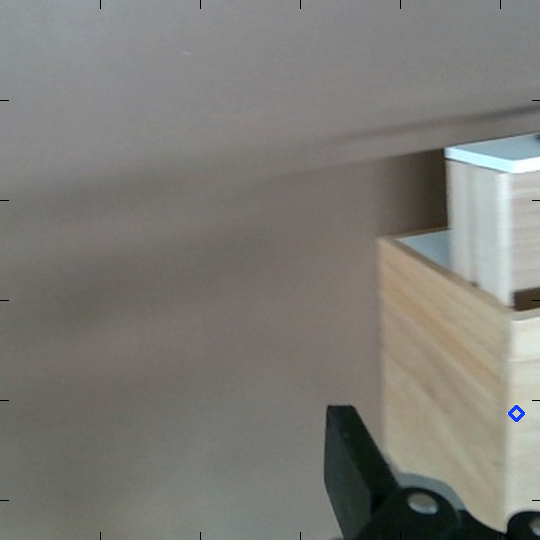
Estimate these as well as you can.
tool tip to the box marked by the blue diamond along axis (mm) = 234
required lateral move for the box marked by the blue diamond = right
